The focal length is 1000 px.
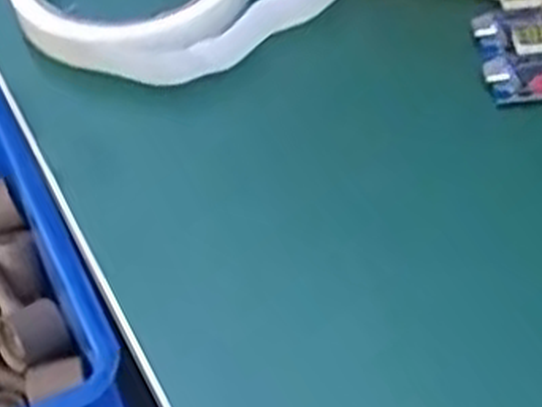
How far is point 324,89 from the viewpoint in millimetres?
350

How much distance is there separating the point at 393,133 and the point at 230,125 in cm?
5.6

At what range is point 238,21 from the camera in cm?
34.6

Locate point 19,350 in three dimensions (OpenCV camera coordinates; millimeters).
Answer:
(-243, 142, 959)

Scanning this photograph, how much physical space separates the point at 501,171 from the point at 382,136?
0.136ft

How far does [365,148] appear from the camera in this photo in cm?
34.4

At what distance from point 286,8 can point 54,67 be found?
0.085 m

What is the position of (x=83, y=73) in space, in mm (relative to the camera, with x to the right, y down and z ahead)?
(-66, -46, 348)

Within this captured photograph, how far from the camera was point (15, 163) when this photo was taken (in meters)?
0.860

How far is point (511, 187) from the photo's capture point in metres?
0.332

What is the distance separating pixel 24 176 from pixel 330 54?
57.1cm

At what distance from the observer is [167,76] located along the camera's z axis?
341mm

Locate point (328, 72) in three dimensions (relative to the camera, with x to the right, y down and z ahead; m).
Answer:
(0.020, -0.046, 0.352)

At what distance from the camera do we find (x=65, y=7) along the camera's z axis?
0.375m

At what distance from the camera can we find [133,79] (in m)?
0.340

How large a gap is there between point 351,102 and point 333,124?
10 millimetres

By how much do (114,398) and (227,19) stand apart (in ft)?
1.395

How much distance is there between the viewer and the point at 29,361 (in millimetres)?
950
